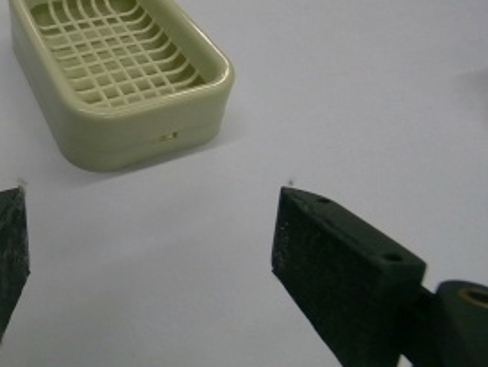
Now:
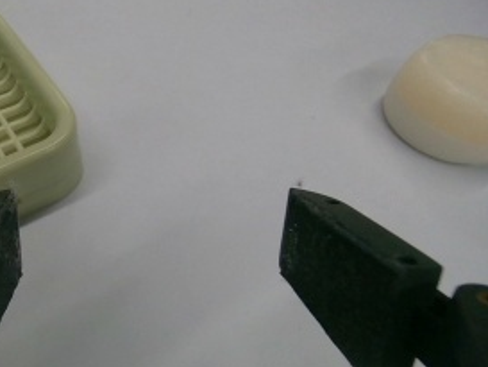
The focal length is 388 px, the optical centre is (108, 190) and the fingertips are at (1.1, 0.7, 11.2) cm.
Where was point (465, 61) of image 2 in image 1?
out of view
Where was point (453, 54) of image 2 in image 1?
out of view
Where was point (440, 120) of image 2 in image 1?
out of view
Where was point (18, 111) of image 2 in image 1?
[170, 64]
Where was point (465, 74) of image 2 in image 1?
out of view
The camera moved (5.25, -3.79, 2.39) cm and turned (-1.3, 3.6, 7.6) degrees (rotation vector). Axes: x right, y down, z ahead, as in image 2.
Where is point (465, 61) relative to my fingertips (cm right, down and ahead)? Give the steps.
Same point in image 1: out of view, so can't triangulate
Estimated depth ≈ 18.5 cm
Right of the camera ≈ 17.2 cm
Down from the camera ≈ -6.2 cm
From the fingertips = (right, down, depth) - fingertips = (17.2, -6.2, 18.5) - (1.1, 0.7, 11.2) = (16.1, -6.9, 7.3) cm
Between the fingers? no
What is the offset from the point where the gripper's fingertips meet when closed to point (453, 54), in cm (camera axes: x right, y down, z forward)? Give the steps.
Same point in image 1: out of view, so can't triangulate
Estimated depth ≈ 18.8 cm
Right of the camera = (x - centre x) * depth / focal length = (453 - 108) * 18.8 / 388 = 16.7 cm
Down from the camera = (y - centre y) * depth / focal length = (54 - 190) * 18.8 / 388 = -6.6 cm
From the fingertips = (right, down, depth) - fingertips = (16.7, -6.6, 18.8) - (1.1, 0.7, 11.2) = (15.6, -7.3, 7.6) cm
Between the fingers? no
